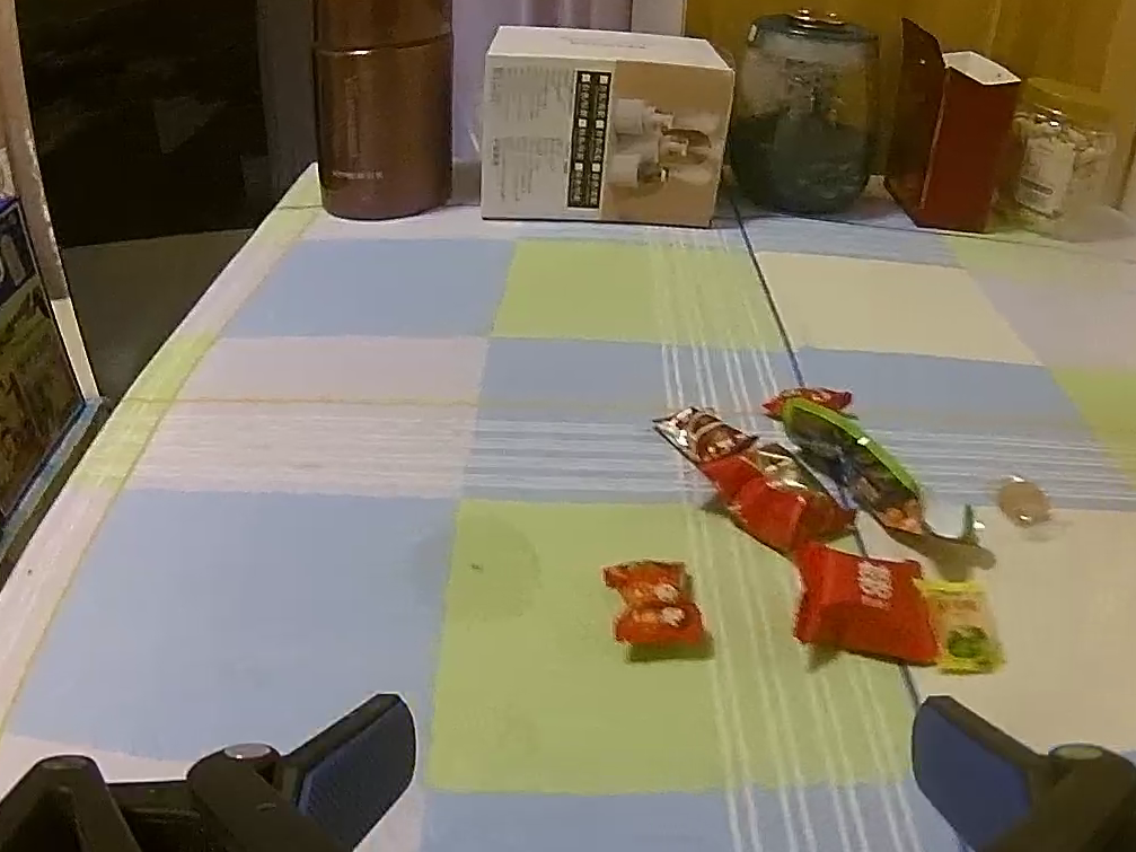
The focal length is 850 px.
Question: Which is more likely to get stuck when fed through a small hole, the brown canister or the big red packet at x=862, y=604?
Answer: the brown canister

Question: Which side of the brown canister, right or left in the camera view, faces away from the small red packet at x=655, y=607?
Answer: left

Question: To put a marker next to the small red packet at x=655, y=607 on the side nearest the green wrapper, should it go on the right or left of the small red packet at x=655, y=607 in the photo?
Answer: right

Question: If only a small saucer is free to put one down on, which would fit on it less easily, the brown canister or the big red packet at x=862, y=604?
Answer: the brown canister

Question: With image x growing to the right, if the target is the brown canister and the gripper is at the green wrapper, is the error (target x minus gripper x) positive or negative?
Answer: negative

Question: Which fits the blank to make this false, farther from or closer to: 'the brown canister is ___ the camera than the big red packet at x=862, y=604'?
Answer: closer to

